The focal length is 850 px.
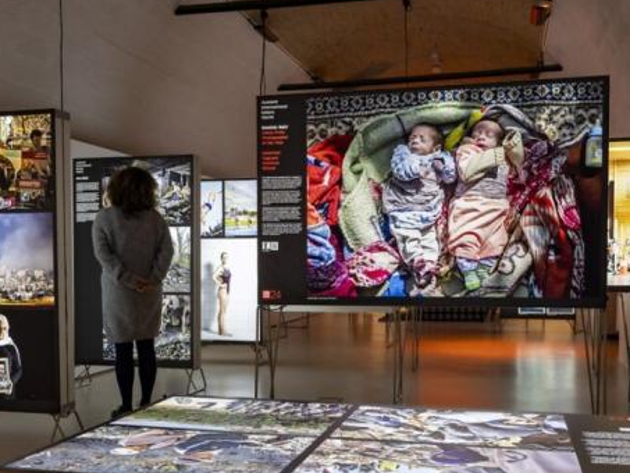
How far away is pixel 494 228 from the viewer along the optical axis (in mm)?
5069

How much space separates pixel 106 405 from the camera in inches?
282

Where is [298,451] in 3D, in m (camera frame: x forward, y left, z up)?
(2.35, 0.05, -0.60)

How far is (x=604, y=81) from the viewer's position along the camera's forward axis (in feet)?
16.5

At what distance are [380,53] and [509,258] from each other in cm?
1260

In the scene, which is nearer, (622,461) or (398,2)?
(622,461)

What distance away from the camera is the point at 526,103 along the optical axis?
5.04 m

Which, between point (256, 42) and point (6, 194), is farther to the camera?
point (256, 42)

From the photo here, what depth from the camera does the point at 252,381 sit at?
8.68 metres

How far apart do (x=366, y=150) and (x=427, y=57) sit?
521 inches

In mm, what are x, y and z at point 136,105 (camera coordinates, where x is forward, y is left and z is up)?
(10538, 2233, 1650)

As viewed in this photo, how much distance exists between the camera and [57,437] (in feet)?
19.4

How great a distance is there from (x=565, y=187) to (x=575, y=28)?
6.77 m

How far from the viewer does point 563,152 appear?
5012 millimetres

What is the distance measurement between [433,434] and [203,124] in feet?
36.0

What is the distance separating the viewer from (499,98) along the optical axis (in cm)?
507

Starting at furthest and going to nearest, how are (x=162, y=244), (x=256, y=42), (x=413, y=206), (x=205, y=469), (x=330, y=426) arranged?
(x=256, y=42)
(x=162, y=244)
(x=413, y=206)
(x=330, y=426)
(x=205, y=469)

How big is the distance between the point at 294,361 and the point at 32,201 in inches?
212

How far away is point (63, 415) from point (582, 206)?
3571 mm

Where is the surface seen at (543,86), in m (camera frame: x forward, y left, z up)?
(5.03, -1.31, 0.86)

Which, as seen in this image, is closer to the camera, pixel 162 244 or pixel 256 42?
pixel 162 244

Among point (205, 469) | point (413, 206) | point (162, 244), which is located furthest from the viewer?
point (162, 244)

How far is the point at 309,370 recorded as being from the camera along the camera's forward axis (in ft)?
31.2
